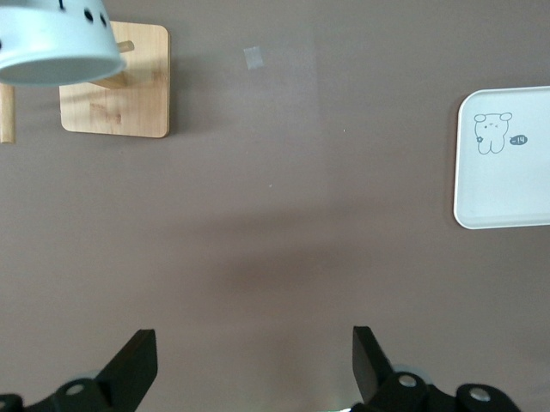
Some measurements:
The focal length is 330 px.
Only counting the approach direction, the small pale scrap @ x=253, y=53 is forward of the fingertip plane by 13.8 in.
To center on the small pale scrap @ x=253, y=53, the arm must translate left.
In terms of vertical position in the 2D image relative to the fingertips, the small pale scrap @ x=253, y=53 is further up.
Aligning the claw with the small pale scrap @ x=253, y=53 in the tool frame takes 1.1 in to the left and 10.4 in up.
